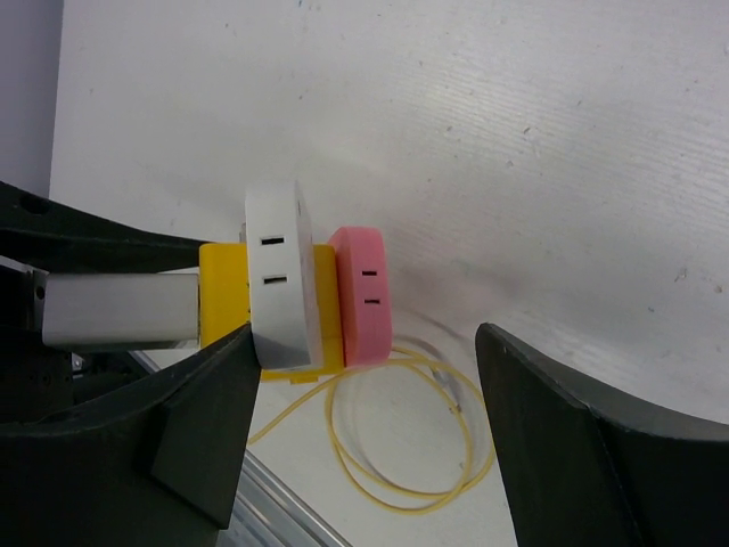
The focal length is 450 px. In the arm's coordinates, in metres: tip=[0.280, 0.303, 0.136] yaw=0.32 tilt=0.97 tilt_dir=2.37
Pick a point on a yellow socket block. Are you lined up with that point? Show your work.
Yellow socket block: pixel (223, 261)
Going straight down, the gripper lands at: (495, 303)
Error right in the image ≈ -0.070 m
Error up in the image ≈ 0.024 m
Image right, in the arm's axes = (cos(yaw), sin(yaw)) = (cos(0.32), sin(0.32)) = (0.949, 0.315)
Image up, in the arm's axes = (-sin(yaw), cos(yaw)) = (-0.315, 0.949)
Move = error right × image right + error up × image up = -0.070 × (0.949, 0.315) + 0.024 × (-0.315, 0.949) = (-0.074, 0.001) m
Goal = tip + move = (0.280, 0.303) + (-0.074, 0.001) = (0.206, 0.304) m
Distance to move = √((-0.074)² + 0.001²) = 0.074 m
Lined up (within 0.02 m)? 0.074 ≥ 0.02, so no
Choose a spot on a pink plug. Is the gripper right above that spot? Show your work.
Pink plug: pixel (358, 245)
Going straight down, the gripper lands at: (495, 303)
Error right in the image ≈ -0.026 m
Error up in the image ≈ 0.031 m
Image right, in the arm's axes = (cos(yaw), sin(yaw)) = (cos(0.32), sin(0.32)) = (0.949, 0.315)
Image up, in the arm's axes = (-sin(yaw), cos(yaw)) = (-0.315, 0.949)
Move = error right × image right + error up × image up = -0.026 × (0.949, 0.315) + 0.031 × (-0.315, 0.949) = (-0.034, 0.021) m
Goal = tip + move = (0.280, 0.303) + (-0.034, 0.021) = (0.246, 0.324) m
Distance to move = √((-0.034)² + 0.021²) = 0.040 m
Lined up (within 0.02 m)? 0.040 ≥ 0.02, so no
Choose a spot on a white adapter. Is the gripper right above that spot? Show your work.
White adapter: pixel (285, 308)
Going straight down, the gripper lands at: (495, 303)
Error right in the image ≈ -0.018 m
Error up in the image ≈ 0.010 m
Image right, in the arm's axes = (cos(yaw), sin(yaw)) = (cos(0.32), sin(0.32)) = (0.949, 0.315)
Image up, in the arm's axes = (-sin(yaw), cos(yaw)) = (-0.315, 0.949)
Move = error right × image right + error up × image up = -0.018 × (0.949, 0.315) + 0.010 × (-0.315, 0.949) = (-0.020, 0.004) m
Goal = tip + move = (0.280, 0.303) + (-0.020, 0.004) = (0.260, 0.307) m
Distance to move = √((-0.020)² + 0.004²) = 0.02040 m
Lined up (within 0.02 m)? 0.02040 ≥ 0.02, so no
